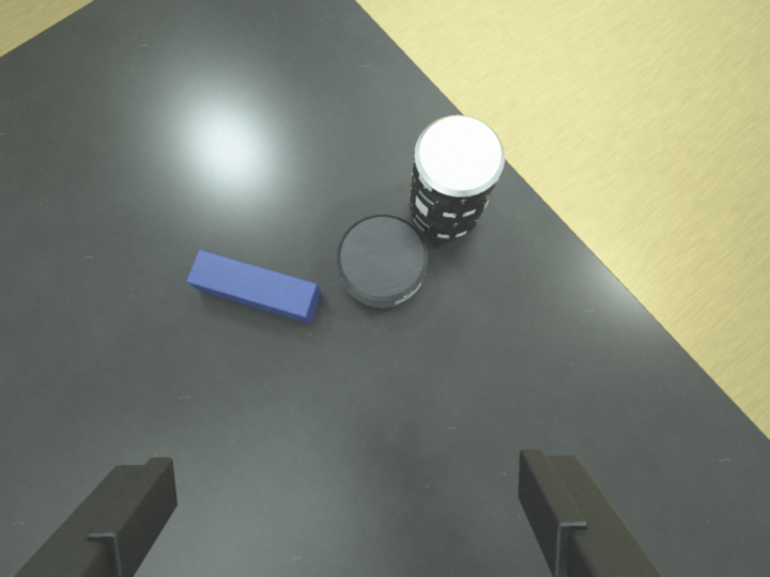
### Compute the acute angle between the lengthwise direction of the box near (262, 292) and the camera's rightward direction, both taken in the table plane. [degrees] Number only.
17

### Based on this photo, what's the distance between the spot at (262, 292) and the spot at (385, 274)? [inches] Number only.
4.5

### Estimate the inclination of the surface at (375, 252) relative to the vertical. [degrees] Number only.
90

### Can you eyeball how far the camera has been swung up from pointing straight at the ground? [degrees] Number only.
14

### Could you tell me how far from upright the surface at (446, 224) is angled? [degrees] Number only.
0

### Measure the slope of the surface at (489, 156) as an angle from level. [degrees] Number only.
0

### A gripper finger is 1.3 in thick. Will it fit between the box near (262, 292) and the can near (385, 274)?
no

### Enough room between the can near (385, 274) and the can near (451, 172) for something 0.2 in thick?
yes

